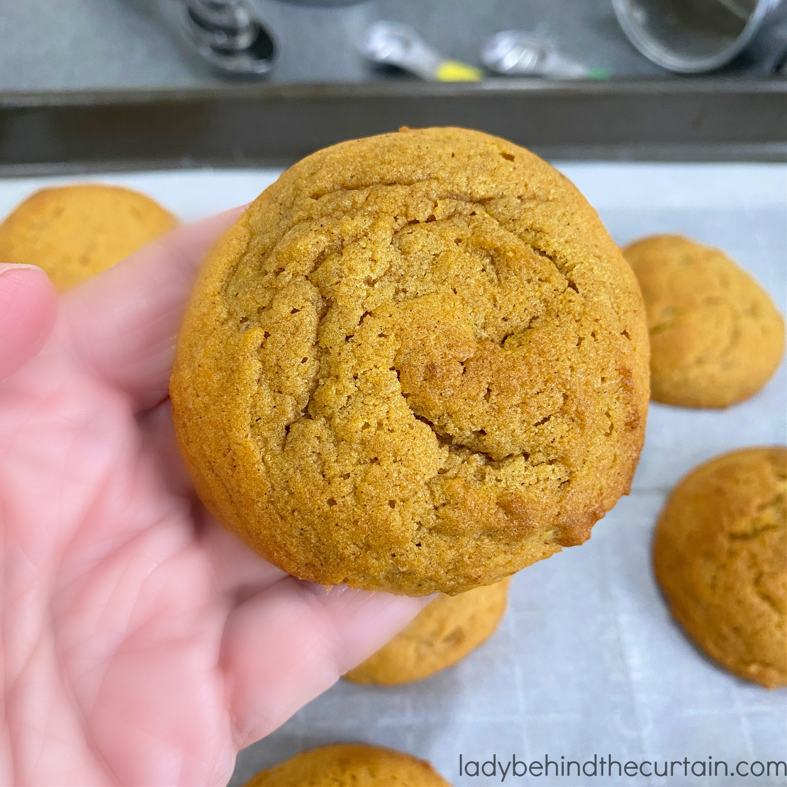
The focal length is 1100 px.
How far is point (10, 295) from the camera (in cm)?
27.8
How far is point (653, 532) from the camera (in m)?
0.38
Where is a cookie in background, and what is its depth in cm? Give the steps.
Location: (437, 637)
Opposite edges: (353, 682), (508, 593)
Size in pixels = √((508 - 353)² + (682 - 593)²) = 179 px
True size ≈ 5.6 cm
Depth = focal length × true size / size in pixels = 1100 × 5.6 / 179 = 34.4 cm
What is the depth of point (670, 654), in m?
0.36
